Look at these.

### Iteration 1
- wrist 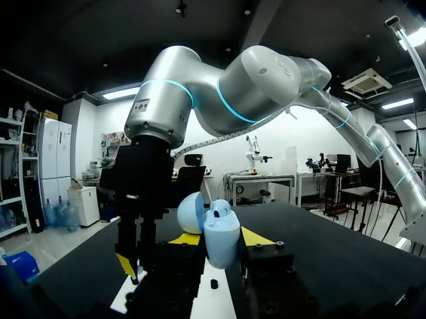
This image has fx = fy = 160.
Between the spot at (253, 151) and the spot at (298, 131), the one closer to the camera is the spot at (253, 151).
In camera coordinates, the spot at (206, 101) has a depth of 0.23 m.

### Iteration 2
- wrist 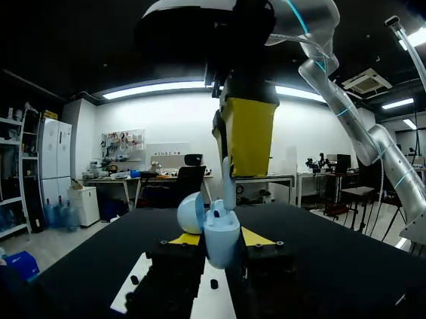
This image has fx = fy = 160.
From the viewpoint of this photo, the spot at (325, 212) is 2.20 m away.

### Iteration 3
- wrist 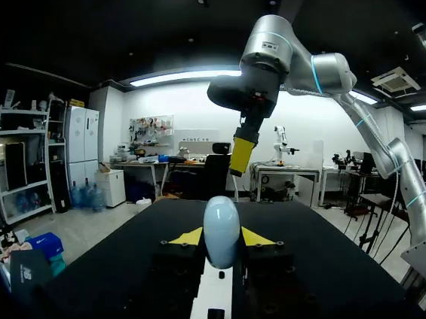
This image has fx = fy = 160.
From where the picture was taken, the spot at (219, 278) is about 0.23 m away.
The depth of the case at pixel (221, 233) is 0.09 m.
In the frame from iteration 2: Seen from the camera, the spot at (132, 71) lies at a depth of 2.70 m.

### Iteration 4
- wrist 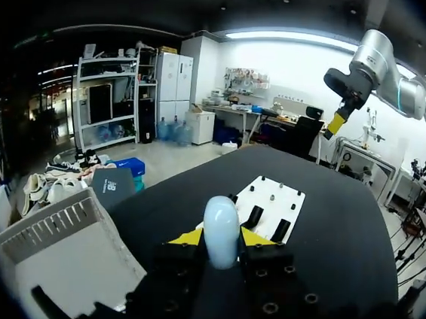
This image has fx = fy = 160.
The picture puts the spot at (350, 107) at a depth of 0.21 m.
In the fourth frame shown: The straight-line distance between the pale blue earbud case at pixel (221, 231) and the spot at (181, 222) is 0.24 m.
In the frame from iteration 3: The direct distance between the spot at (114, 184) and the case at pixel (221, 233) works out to 2.83 m.
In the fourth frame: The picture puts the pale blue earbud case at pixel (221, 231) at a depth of 0.09 m.
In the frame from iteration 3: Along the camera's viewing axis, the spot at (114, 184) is 2.32 m out.
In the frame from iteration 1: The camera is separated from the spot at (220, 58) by 2.83 m.
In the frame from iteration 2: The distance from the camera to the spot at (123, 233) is 0.36 m.
